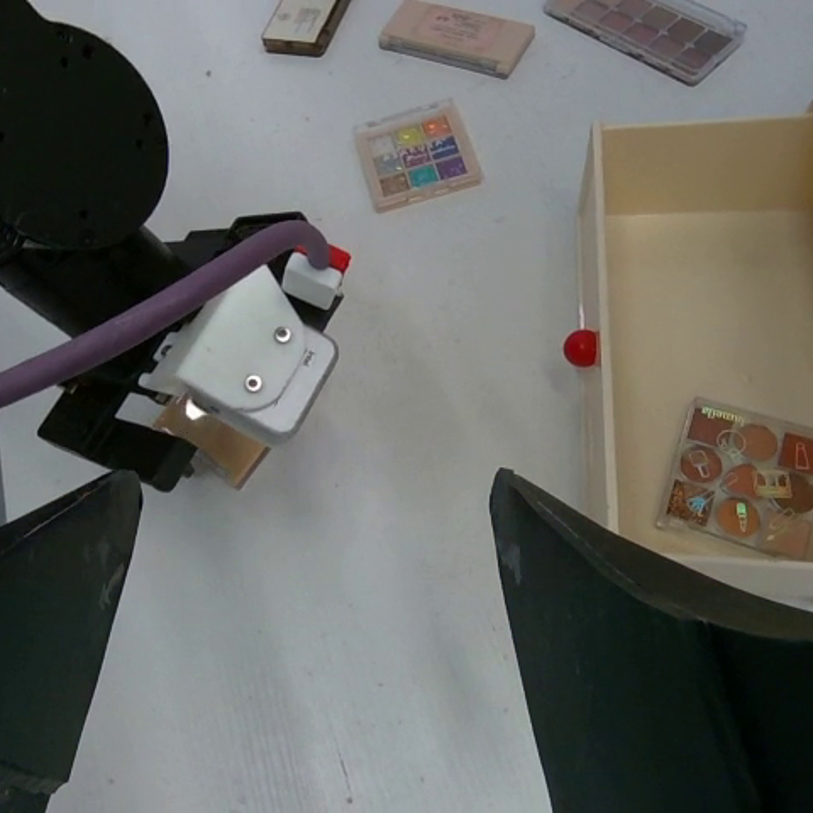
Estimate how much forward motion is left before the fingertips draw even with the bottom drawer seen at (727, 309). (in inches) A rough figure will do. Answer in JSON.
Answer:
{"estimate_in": 8}
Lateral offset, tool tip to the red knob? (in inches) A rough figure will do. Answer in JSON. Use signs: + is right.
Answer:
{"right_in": 5}
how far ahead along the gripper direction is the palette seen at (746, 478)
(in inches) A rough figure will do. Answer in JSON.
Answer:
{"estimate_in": 4}
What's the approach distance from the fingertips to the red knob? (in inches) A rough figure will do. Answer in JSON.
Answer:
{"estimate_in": 6}
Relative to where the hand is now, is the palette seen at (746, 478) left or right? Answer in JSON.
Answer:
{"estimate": "right"}
